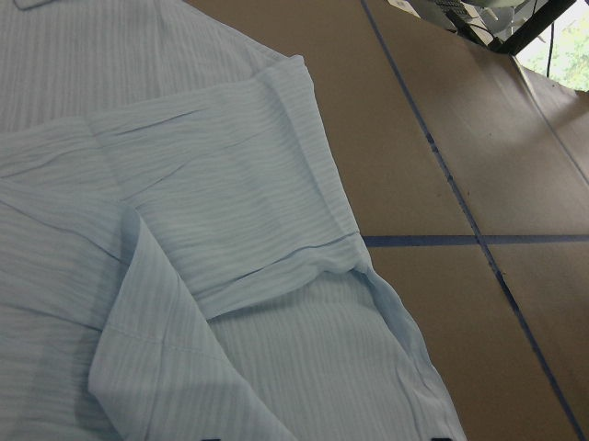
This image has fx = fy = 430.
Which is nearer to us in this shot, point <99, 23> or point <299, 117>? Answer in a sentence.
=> Measured from the camera, the closer of point <99, 23> and point <299, 117> is point <99, 23>.
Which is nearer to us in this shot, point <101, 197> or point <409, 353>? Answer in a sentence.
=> Measured from the camera, the closer of point <101, 197> and point <409, 353> is point <101, 197>.
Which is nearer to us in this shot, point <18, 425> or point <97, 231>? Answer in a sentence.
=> Measured from the camera, the closer of point <18, 425> and point <97, 231> is point <18, 425>.
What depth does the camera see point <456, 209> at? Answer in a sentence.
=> The z-distance from the camera to point <456, 209> is 43.7 cm.
